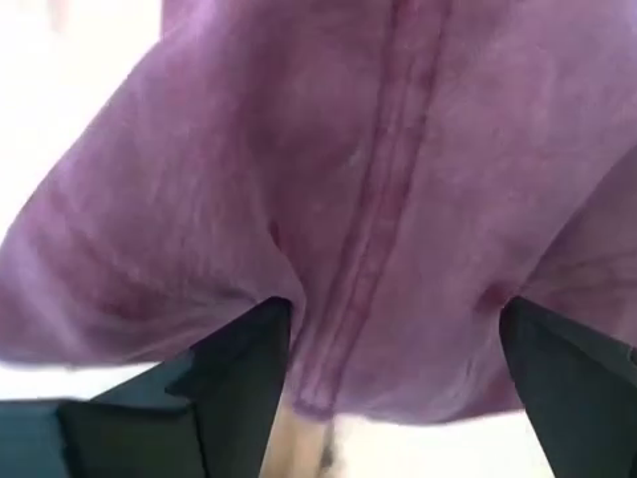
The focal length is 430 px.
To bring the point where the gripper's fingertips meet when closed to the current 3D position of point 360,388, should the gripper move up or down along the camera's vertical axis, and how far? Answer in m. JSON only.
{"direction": "down", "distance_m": 0.021}

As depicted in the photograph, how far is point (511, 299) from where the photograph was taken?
10.2cm

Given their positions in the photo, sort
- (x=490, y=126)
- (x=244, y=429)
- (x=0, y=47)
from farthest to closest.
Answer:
(x=0, y=47) → (x=490, y=126) → (x=244, y=429)

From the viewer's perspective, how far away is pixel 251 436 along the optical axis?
0.08 meters

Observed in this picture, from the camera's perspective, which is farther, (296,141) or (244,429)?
(296,141)

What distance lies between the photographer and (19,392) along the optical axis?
16.4cm

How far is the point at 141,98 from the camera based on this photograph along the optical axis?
0.326ft

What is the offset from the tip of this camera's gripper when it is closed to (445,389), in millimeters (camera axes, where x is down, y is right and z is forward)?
(22, 15, 10)

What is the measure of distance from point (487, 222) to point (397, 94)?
3.7 cm

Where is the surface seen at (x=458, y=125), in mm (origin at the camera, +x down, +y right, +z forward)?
(-27, 33, 98)

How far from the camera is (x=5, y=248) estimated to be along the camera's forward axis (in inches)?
4.34

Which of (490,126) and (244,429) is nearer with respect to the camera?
(244,429)

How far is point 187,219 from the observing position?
0.10 metres

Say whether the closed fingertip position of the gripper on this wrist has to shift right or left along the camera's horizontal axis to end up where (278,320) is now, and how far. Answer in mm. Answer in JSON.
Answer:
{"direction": "left", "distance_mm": 29}

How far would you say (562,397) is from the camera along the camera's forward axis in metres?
0.08

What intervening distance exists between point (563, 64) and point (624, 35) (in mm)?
17

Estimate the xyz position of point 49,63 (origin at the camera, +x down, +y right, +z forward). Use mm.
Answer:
(-58, -88, 149)

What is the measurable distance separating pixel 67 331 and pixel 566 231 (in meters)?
0.13

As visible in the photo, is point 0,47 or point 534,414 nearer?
point 534,414

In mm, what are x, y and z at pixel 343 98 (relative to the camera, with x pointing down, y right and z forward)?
(-33, 6, 100)

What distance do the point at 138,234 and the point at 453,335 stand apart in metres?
0.08

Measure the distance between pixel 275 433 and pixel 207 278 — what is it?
0.265ft

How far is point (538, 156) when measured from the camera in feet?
0.32

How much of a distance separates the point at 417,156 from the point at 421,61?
2.1cm

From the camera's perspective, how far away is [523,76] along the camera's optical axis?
0.10 m

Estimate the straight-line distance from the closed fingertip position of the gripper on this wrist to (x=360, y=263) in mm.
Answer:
17

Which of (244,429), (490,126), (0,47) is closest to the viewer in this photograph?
(244,429)
